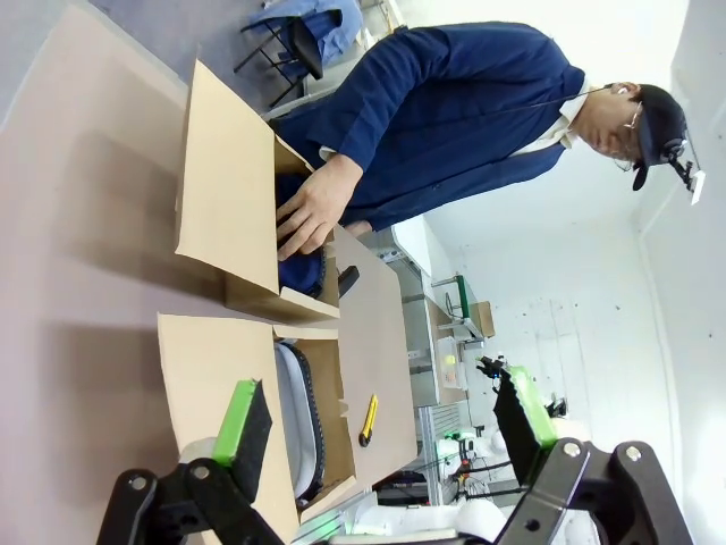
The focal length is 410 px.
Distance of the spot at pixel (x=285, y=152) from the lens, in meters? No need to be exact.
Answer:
Relative to the camera, the spot at pixel (x=285, y=152) sits at a depth of 0.61 m.
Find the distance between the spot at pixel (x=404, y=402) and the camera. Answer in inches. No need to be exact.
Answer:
The spot at pixel (x=404, y=402) appears at a camera distance of 46 in.
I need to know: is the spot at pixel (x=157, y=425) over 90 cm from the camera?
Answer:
no
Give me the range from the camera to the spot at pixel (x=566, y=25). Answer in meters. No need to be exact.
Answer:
The distance between the lens and the spot at pixel (x=566, y=25) is 2.06 m.
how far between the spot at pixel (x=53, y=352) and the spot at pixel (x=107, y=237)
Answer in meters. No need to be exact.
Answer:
The distance of the spot at pixel (x=53, y=352) from the spot at pixel (x=107, y=237) is about 0.13 m.
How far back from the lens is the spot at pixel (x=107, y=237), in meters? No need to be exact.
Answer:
The range from the camera to the spot at pixel (x=107, y=237) is 0.36 m.
